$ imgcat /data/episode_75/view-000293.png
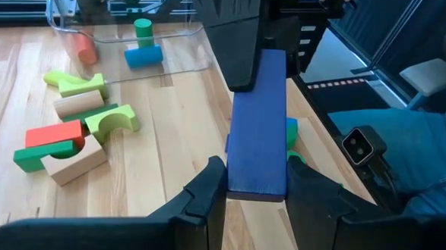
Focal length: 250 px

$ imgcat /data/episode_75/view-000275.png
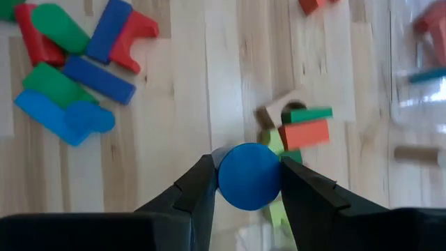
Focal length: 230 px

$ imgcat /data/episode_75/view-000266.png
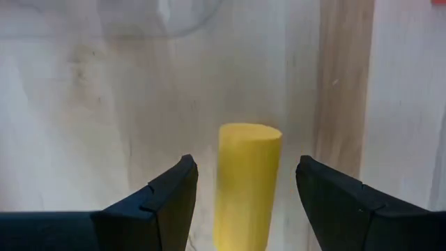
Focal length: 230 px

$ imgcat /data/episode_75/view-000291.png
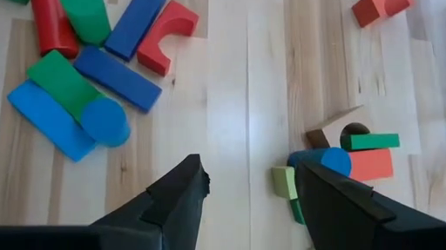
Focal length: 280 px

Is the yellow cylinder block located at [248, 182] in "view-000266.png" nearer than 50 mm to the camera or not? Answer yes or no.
no
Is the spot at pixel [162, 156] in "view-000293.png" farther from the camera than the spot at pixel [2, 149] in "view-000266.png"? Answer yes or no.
yes
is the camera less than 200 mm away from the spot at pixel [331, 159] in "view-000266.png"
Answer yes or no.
yes
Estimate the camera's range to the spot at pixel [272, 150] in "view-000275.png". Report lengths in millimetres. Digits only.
278
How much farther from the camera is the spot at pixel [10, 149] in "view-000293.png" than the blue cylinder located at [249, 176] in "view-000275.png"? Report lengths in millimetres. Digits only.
227
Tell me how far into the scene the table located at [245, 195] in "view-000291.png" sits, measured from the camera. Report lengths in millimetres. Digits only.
279
